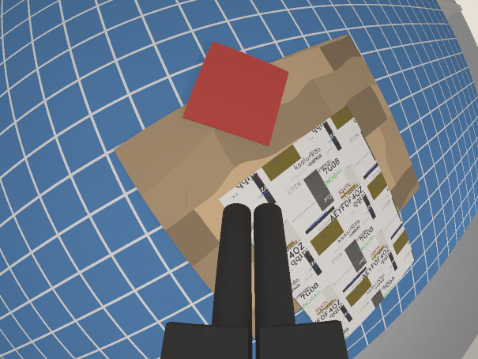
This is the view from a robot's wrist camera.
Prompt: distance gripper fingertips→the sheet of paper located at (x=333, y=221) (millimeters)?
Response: Approximately 221 mm.

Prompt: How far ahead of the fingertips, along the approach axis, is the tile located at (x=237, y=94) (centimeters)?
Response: Looks like 18.7 cm.

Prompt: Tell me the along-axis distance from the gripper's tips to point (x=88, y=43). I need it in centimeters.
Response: About 18.3 cm.

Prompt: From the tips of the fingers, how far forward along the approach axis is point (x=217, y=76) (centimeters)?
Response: 19.3 cm or so.

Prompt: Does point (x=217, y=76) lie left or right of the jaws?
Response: Left, as far as I can tell.

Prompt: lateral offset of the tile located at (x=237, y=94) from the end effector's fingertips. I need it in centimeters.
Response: From here, 1.5 cm left.

